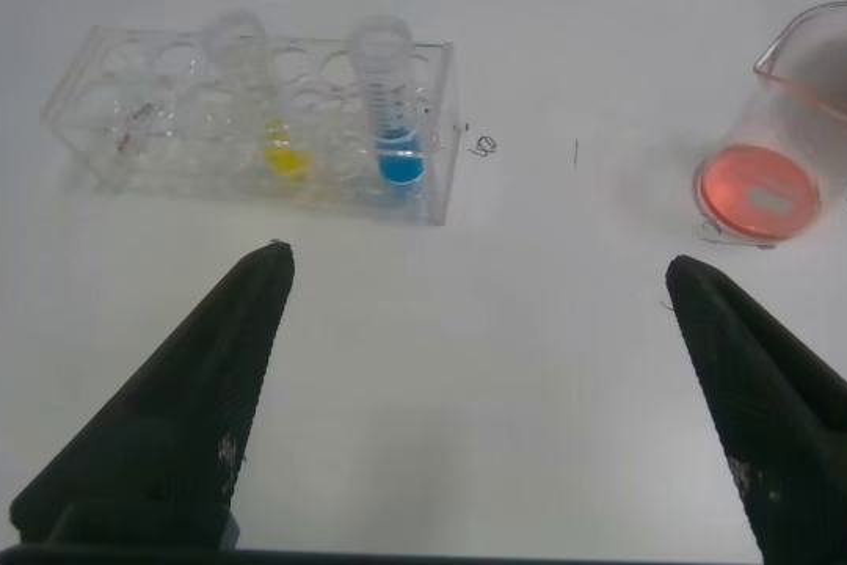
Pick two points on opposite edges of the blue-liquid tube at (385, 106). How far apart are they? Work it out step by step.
True size ≈ 2.6 cm
Edges: (368, 111), (417, 98)
Apparent size = √((417 − 368)² + (111 − 98)²) = 51 px
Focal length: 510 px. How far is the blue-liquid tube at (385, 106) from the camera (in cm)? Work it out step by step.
Distance = focal length × true size / apparent size = 510 × 2.6 / 51 = 26.0 cm
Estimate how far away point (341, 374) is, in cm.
29.4
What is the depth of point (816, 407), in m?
0.078
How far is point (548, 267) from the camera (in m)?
0.315
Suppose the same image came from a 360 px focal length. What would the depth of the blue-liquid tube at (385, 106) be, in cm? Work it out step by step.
Distance = focal length × true size / apparent size = 360 × 2.6 / 51 = 18.4 cm
